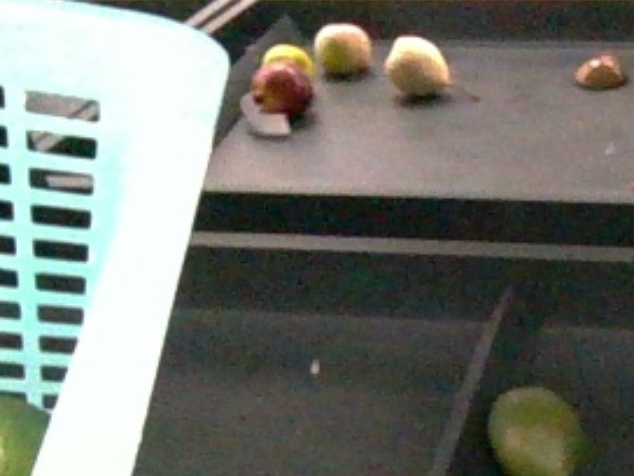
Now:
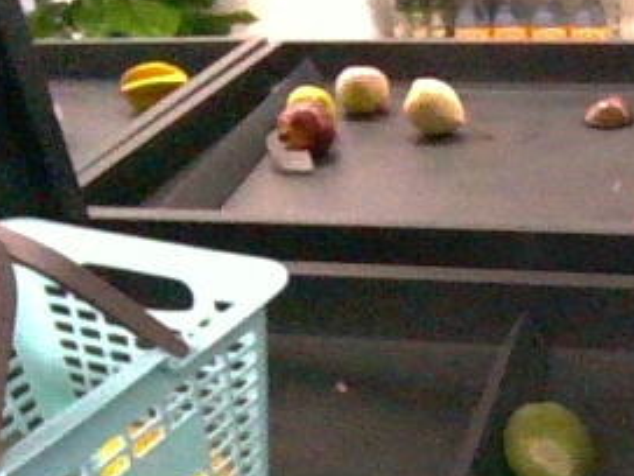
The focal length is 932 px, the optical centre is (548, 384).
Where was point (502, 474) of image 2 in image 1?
[486, 465]
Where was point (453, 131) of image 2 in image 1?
[437, 92]
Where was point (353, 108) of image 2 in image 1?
[332, 68]
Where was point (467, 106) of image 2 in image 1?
[452, 65]
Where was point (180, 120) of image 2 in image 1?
hidden
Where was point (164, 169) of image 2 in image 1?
hidden
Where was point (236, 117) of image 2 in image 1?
hidden
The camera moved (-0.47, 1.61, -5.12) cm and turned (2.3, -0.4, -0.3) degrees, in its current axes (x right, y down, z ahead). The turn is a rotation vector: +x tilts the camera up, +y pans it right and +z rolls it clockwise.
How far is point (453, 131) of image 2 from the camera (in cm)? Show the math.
In image 1: (437, 92)
Lens distortion: small
Without the rotation = (437, 92) rotated by (-2.3, 0.4, 0.3) degrees = (446, 132)
Parallax in x = 446 - 453 = -7 px, too small to triangulate
Estimated depth ≈ 140.5 cm
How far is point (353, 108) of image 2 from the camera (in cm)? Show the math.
In image 1: (332, 68)
Lens distortion: small
Without the rotation = (332, 68) rotated by (-2.3, 0.4, 0.3) degrees = (343, 109)
Parallax in x = 343 - 353 = -10 px
Pixels from centre = 343 - 548 = -205 px
Depth = (focal length · move right - pixels from centre · move ahead) / parallax = (932 · (-0.47) - (-205) · (-5.12)) / (-10) = (-438.04 - 1049.6) / (-10) = -1487.64 / (-10) = 148.8 cm
